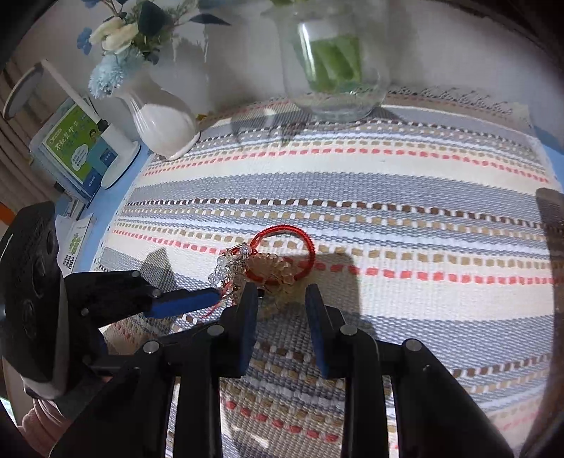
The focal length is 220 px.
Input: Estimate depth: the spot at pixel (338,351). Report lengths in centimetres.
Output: 7.1 cm
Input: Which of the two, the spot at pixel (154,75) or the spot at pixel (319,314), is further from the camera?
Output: The spot at pixel (154,75)
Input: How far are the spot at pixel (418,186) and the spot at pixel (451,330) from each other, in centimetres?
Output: 12.3 cm
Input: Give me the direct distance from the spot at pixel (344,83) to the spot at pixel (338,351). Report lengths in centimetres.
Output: 24.5 cm
